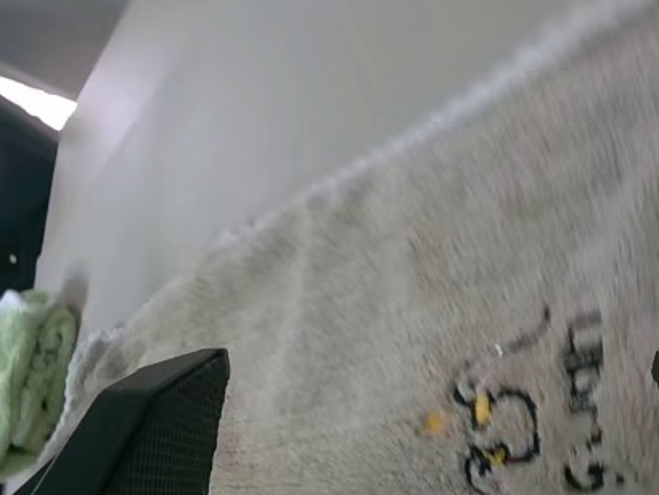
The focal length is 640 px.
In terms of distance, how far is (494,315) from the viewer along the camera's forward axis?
0.140m

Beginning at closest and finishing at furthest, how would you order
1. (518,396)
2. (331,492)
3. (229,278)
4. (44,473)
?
(44,473) → (518,396) → (331,492) → (229,278)

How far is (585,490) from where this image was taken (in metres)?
0.109

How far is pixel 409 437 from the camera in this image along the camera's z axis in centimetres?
15.3

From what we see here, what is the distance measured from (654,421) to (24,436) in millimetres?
581

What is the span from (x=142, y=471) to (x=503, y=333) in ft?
0.292

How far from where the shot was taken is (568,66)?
139mm

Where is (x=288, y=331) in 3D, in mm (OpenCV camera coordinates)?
(-14, 29, 215)

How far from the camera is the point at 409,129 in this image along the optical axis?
0.196 m

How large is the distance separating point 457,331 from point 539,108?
54 millimetres

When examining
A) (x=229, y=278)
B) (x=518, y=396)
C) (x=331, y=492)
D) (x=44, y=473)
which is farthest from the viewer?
(x=229, y=278)

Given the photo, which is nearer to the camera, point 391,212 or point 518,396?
point 518,396

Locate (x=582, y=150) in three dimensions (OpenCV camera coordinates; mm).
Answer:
(52, -20, 131)

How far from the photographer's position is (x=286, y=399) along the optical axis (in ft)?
0.673

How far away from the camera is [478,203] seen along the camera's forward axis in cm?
15.4

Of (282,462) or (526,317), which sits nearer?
(526,317)

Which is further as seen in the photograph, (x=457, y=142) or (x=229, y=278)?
(x=229, y=278)

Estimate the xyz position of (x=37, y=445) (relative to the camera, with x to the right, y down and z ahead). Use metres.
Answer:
(-0.260, 0.178, 0.569)

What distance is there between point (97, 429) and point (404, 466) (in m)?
0.101

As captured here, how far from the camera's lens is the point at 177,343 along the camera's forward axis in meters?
0.297

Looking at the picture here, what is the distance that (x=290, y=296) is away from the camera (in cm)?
22.2

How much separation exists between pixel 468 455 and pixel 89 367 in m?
0.311
